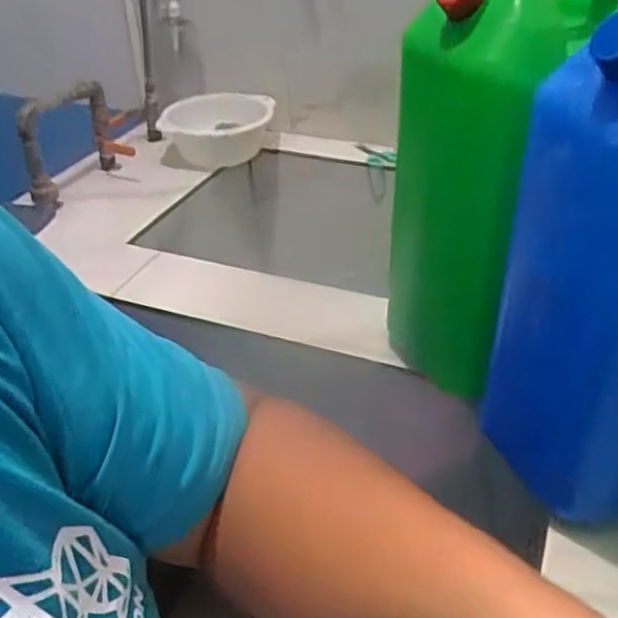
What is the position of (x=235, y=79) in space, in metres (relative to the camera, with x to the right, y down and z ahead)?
(-0.147, -0.458, 1.409)

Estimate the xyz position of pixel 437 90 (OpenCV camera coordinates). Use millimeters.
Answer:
(124, -212, 686)

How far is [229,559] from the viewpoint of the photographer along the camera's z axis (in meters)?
0.33

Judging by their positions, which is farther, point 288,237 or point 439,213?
point 288,237

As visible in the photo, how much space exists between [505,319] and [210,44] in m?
0.95

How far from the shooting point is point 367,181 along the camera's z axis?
1.33 metres

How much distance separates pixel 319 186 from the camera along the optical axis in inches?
55.15

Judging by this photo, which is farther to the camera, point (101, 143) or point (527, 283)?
point (101, 143)

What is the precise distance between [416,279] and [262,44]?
0.61m

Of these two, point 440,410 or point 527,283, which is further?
point 440,410

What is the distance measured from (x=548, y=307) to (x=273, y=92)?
944 millimetres

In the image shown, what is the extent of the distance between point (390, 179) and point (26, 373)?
109.9 cm

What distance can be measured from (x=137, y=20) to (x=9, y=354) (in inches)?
53.49

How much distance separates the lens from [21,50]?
1.67 m

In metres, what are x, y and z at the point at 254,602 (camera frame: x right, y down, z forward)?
(-0.026, 0.139, 0.325)

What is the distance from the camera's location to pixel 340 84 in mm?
1342

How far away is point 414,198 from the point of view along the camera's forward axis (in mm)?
929

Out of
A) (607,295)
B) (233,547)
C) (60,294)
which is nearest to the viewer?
(60,294)

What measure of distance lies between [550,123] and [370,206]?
86.5 cm

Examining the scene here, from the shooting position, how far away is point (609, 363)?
0.62 metres

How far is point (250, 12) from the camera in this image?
132.5 centimetres

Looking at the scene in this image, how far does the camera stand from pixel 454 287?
1.03 m

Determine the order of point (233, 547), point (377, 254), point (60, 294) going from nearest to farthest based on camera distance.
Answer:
point (60, 294) → point (233, 547) → point (377, 254)
